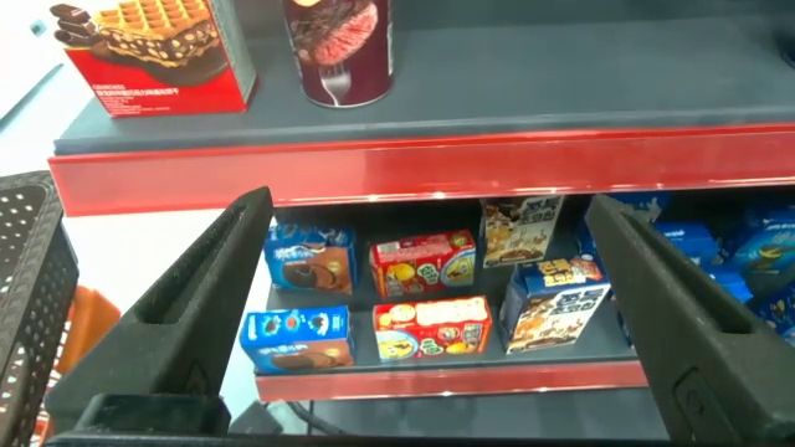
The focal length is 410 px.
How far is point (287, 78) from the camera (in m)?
0.29
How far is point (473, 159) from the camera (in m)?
0.25
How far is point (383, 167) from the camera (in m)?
0.25
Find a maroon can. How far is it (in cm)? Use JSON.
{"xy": [340, 29], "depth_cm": 22.7}
